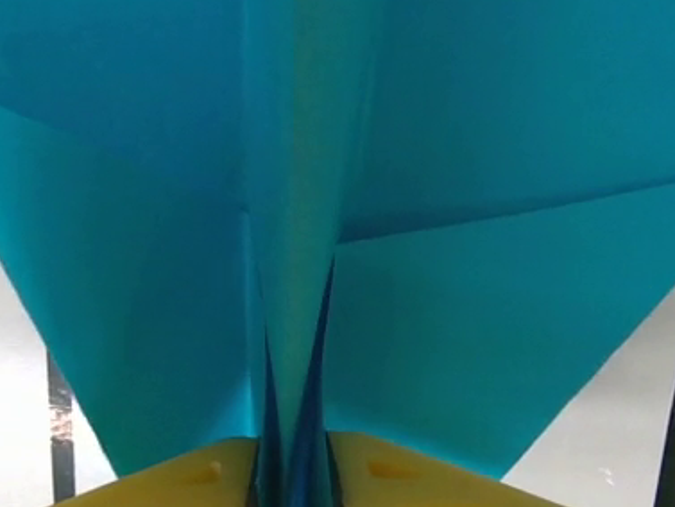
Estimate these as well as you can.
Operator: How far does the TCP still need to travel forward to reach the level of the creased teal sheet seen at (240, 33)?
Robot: Approx. 2.7 centimeters
